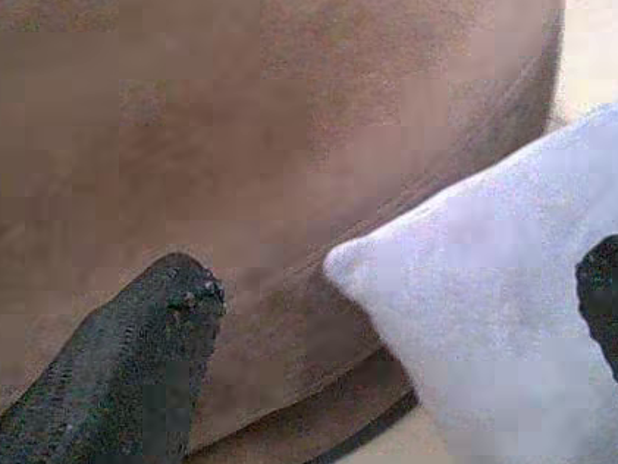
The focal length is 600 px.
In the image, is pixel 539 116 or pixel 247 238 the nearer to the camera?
pixel 247 238

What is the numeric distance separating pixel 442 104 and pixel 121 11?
234 mm

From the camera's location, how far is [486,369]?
0.326 meters

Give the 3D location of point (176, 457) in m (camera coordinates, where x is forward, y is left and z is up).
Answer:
(0.084, 0.018, -0.031)

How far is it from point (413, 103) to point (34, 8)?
30.5cm

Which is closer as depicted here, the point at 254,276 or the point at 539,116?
the point at 254,276

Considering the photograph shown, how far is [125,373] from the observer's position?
7.0cm

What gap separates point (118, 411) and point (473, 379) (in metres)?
0.292

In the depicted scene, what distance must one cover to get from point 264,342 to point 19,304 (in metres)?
0.130

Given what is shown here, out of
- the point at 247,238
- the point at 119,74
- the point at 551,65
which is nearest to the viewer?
the point at 247,238

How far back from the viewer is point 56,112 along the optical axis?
0.366m

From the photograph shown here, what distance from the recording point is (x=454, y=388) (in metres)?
0.336

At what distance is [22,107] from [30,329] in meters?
0.143

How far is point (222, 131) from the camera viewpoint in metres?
0.342

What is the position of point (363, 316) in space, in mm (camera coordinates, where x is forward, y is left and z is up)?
(380, -35, -54)

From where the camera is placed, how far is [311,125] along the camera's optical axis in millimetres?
341

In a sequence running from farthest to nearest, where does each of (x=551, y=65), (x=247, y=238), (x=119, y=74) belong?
(x=551, y=65) → (x=119, y=74) → (x=247, y=238)

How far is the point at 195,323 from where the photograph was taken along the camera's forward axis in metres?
0.092

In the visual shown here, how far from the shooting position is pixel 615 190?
1.056 ft

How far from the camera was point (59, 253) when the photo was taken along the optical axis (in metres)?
0.318

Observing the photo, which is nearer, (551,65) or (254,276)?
(254,276)

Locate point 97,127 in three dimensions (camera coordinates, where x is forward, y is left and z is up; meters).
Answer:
(0.353, 0.120, 0.060)

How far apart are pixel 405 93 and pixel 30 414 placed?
1.048 ft
